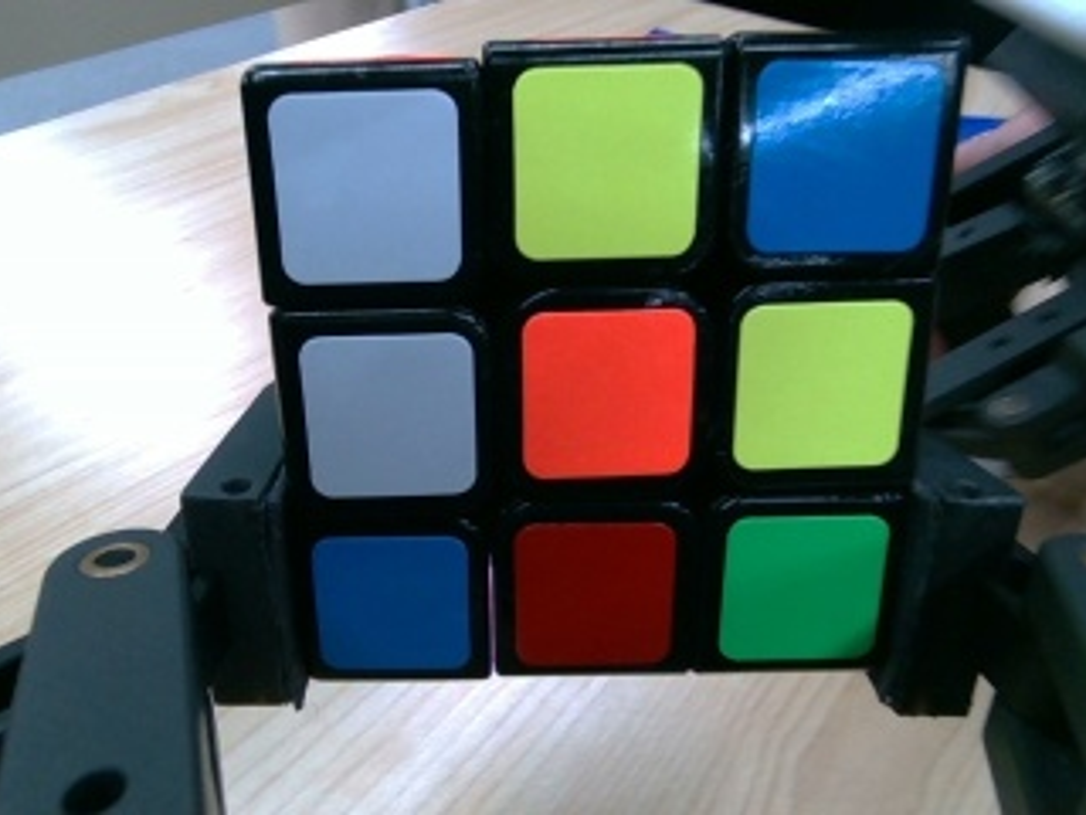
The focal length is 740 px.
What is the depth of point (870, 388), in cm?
7.2
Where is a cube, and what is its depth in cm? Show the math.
Pixel: (598, 361)
Endpoints: (524, 393), (694, 393)
Size in the image = 694 − 524 = 170 px
Physical size ≈ 1.7 cm
Depth = focal length × physical size ÷ size in the image = 740 × 1.7 ÷ 170 = 7.4 cm
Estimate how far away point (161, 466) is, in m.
0.222
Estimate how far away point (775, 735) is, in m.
0.164
